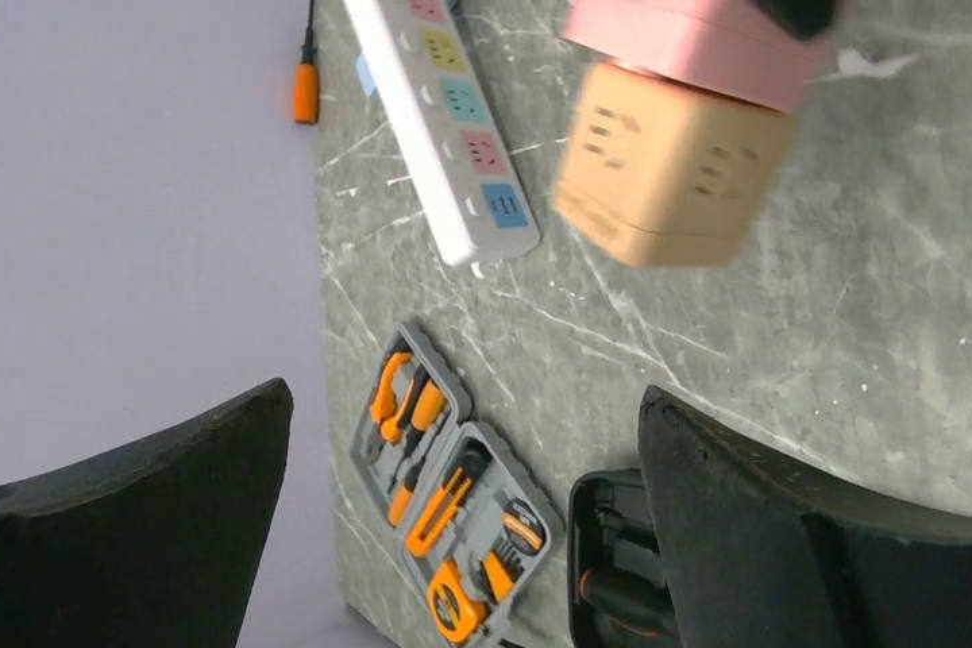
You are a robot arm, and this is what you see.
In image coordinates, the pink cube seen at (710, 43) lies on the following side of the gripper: right.
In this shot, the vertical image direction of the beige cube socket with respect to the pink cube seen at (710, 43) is down.
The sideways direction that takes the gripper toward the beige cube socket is right.
